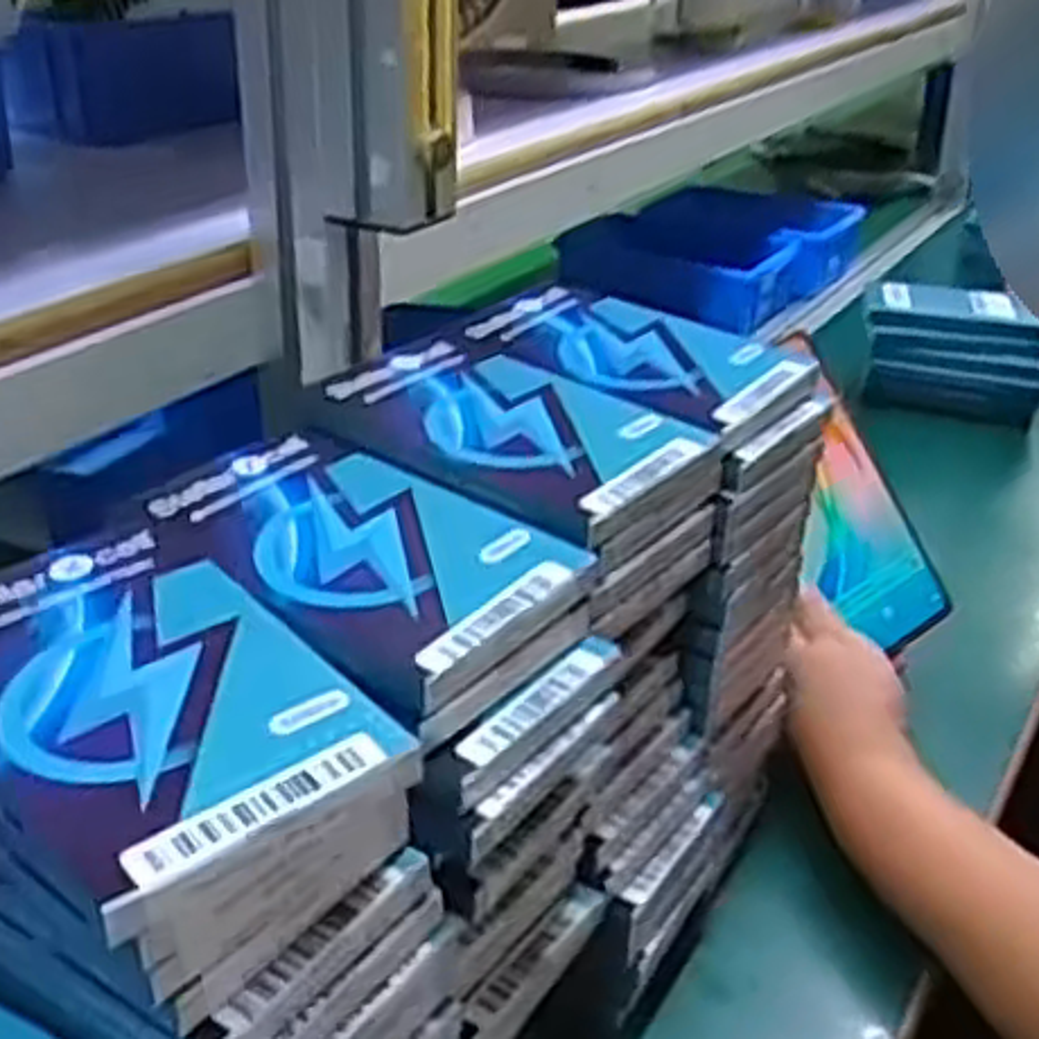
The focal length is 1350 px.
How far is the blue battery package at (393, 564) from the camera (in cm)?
41.4
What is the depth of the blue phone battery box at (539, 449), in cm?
47.1
